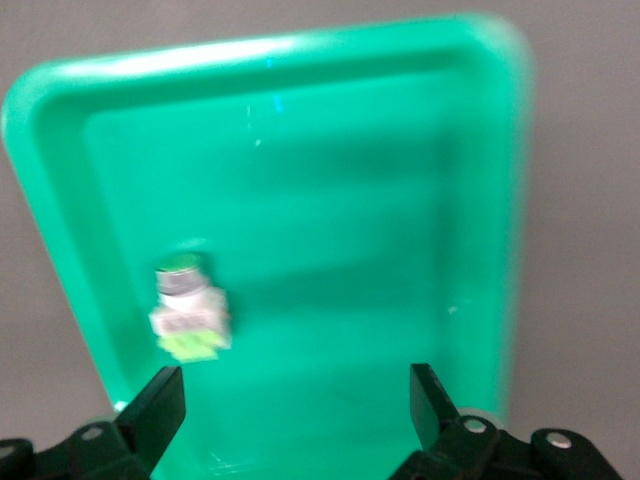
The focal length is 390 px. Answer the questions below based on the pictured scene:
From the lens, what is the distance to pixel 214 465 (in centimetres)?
31.6

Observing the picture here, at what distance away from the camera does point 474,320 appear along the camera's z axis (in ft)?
0.855

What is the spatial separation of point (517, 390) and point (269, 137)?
0.909ft

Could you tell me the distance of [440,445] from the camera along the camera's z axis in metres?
0.097

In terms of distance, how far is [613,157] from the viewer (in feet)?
0.813

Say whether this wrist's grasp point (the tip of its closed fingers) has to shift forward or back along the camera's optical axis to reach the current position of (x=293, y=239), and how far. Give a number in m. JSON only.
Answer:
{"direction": "forward", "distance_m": 0.085}

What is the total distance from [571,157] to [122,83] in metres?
0.265

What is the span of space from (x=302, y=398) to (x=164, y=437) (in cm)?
17.9

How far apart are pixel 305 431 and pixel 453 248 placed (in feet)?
0.615

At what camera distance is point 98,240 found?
0.227m

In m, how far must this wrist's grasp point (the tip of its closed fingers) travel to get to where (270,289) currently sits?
0.106

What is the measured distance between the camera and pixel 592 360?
0.309 metres

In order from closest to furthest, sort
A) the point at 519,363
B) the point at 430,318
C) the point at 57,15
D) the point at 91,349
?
the point at 57,15
the point at 91,349
the point at 430,318
the point at 519,363

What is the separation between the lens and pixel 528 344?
29.7 centimetres

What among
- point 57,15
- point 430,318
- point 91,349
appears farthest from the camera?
point 430,318

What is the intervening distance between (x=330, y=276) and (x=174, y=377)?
13.6 centimetres

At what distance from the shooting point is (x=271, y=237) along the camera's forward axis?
248 mm

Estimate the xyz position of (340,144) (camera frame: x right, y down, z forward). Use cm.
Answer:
(1.0, -5.9, 23.0)

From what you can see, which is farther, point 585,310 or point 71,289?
point 585,310

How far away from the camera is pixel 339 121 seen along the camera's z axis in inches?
8.86

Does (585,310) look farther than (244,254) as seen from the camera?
Yes

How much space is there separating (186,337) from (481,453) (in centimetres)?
19.2

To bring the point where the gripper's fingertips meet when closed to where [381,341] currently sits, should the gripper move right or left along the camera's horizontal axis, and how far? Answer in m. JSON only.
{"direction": "right", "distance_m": 0.053}

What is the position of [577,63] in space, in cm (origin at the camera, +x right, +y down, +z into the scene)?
(14.9, -10.6, 22.5)

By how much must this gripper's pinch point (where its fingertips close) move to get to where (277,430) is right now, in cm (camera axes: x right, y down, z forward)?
(-2.6, 8.7, 14.5)

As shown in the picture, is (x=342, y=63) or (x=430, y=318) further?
(x=430, y=318)

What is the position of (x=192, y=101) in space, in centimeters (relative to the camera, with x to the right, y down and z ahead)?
(-7.2, -7.9, 21.4)
